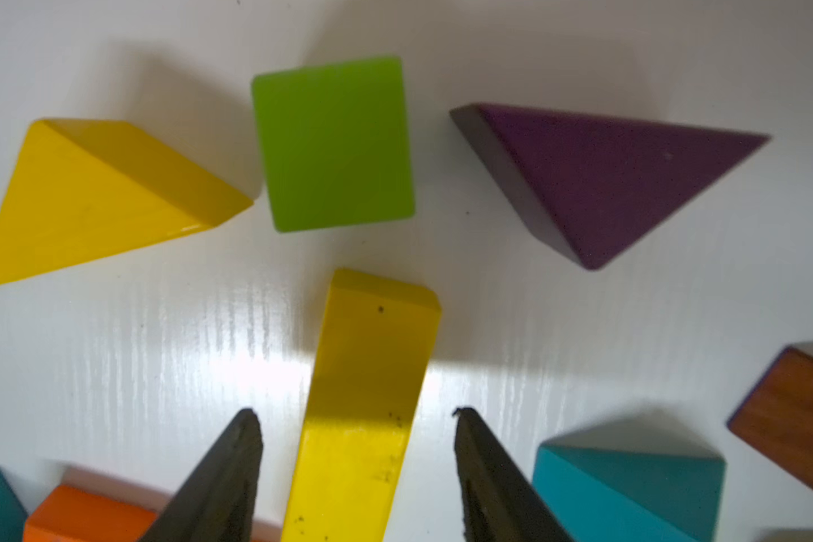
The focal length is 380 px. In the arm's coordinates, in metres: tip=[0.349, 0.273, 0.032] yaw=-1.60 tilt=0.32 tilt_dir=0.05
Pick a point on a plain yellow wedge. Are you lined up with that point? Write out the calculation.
Plain yellow wedge: pixel (94, 202)
Going straight down, the gripper lands at: (354, 412)
Gap right in the picture ~ -0.059 m
Gap up in the picture ~ 0.053 m
Picture right, in the arm's axes = (cos(yaw), sin(yaw)) = (cos(-1.60), sin(-1.60)) = (-0.029, -1.000)
Picture up, in the arm's axes = (-sin(yaw), cos(yaw)) = (1.000, -0.029)
Move = gap right * picture right + gap up * picture up = -0.059 * (-0.029, -1.000) + 0.053 * (1.000, -0.029) = (0.055, 0.057) m
New position = tip + move = (0.349, 0.273) + (0.055, 0.057) = (0.404, 0.330) m
Length of the move = sqrt(0.055**2 + 0.057**2) = 0.079 m
Lined up (within 0.02 m)? 0.079 >= 0.02, so no
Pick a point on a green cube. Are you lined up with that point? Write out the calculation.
Green cube: pixel (332, 143)
Going straight down, the gripper lands at: (354, 412)
Gap right in the picture ~ -0.005 m
Gap up in the picture ~ 0.066 m
Picture right, in the arm's axes = (cos(yaw), sin(yaw)) = (cos(-1.60), sin(-1.60)) = (-0.029, -1.000)
Picture up, in the arm's axes = (-sin(yaw), cos(yaw)) = (1.000, -0.029)
Move = gap right * picture right + gap up * picture up = -0.005 * (-0.029, -1.000) + 0.066 * (1.000, -0.029) = (0.066, 0.003) m
New position = tip + move = (0.349, 0.273) + (0.066, 0.003) = (0.415, 0.276) m
Length of the move = sqrt(0.066**2 + 0.003**2) = 0.066 m
Lined up (within 0.02 m)? 0.066 >= 0.02, so no
